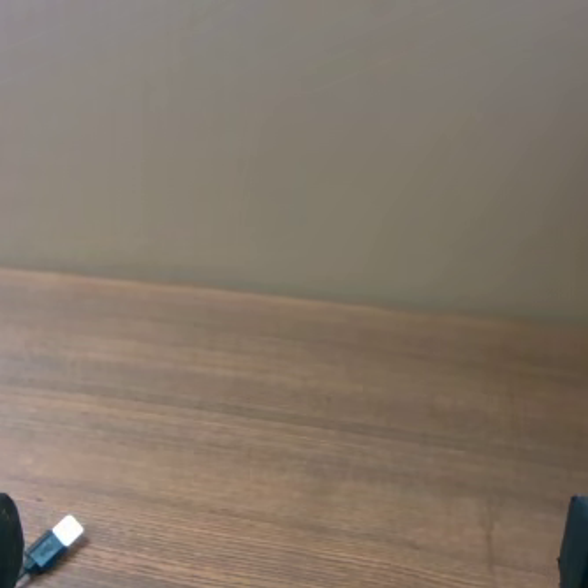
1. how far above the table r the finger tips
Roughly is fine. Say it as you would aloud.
Nineteen centimetres
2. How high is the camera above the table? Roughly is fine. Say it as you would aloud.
Twenty-six centimetres
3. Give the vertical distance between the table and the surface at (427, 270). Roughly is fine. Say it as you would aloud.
Four centimetres
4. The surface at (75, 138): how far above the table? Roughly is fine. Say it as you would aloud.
Sixteen centimetres
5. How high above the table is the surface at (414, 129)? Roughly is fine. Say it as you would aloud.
Nineteen centimetres
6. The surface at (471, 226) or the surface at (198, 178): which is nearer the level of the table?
The surface at (471, 226)
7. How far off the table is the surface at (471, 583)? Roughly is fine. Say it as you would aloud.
Zero centimetres
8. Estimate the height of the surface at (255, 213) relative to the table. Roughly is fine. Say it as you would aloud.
Nine centimetres
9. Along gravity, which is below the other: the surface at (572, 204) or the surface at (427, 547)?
The surface at (427, 547)
